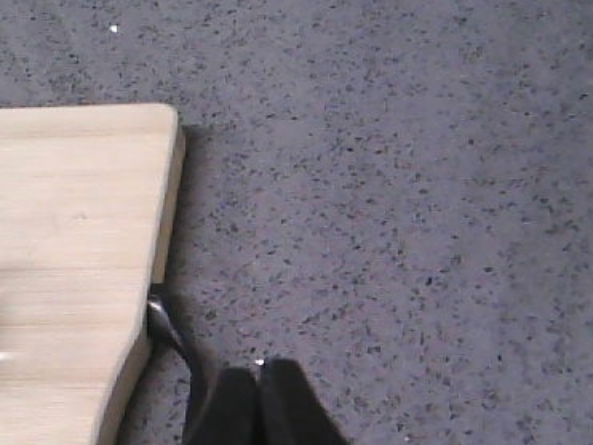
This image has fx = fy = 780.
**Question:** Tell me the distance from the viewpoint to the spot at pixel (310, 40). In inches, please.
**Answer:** roughly 13.5 inches

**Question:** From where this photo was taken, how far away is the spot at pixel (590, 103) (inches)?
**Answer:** roughly 12.0 inches

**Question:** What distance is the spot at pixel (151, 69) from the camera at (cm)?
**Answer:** roughly 34.0 centimetres

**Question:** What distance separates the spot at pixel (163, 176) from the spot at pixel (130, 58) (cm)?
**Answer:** roughly 9.6 centimetres

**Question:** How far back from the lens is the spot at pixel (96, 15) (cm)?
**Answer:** roughly 36.9 centimetres

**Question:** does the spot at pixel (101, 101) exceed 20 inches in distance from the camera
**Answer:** no

